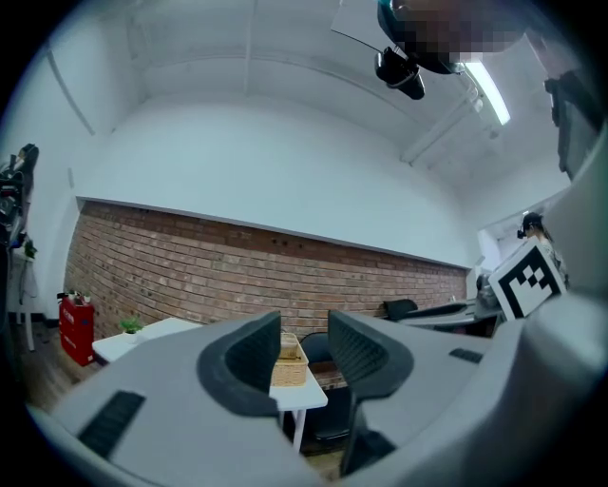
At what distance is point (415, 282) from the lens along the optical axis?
1218 millimetres

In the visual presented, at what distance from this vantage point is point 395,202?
1.251 meters

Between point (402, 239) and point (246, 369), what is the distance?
140.3 centimetres

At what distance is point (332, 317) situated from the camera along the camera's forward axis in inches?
4.18

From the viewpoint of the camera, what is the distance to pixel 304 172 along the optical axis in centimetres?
103.1

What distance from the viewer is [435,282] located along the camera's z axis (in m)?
1.316

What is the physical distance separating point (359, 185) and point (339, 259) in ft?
2.204

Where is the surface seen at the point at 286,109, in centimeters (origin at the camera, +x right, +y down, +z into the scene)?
(-19.7, -143.3, 123.7)

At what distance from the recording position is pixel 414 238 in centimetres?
119.5

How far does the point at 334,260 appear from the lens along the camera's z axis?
1.045 metres

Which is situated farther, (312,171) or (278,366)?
(312,171)

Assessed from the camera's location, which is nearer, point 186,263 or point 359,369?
point 359,369

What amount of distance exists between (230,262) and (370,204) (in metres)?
1.159

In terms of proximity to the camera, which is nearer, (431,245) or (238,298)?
(238,298)

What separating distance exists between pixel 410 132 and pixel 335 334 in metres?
2.491

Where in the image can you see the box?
(288, 366)

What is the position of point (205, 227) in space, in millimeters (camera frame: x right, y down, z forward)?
(-672, -90, 862)

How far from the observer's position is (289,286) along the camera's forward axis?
906 mm
